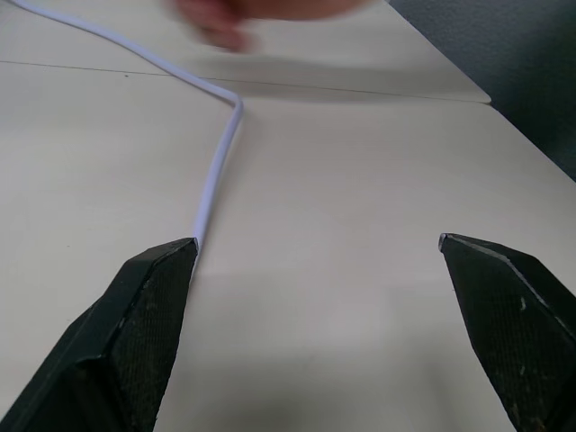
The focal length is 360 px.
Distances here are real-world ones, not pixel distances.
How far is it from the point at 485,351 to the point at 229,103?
0.661ft

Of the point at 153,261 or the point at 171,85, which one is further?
the point at 171,85

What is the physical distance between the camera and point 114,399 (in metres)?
0.059

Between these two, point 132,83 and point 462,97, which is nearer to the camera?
point 132,83

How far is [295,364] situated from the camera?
0.373 ft

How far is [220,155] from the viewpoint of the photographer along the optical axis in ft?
0.590

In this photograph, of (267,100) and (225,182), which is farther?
(267,100)

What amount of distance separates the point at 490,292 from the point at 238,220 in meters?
0.105

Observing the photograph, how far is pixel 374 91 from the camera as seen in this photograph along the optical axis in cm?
28.7

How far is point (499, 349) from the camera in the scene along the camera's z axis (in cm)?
7.4

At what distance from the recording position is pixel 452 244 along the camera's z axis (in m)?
0.096

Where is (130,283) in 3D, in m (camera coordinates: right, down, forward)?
(-0.029, 0.013, 0.068)

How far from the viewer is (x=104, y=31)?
275mm

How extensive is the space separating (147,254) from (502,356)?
7.9 cm

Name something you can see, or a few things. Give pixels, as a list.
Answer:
- cord (216, 171)

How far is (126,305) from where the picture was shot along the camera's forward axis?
2.49 inches

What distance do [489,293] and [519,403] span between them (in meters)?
0.022

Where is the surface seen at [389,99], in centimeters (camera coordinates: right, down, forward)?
(8.5, -9.3, 28.2)
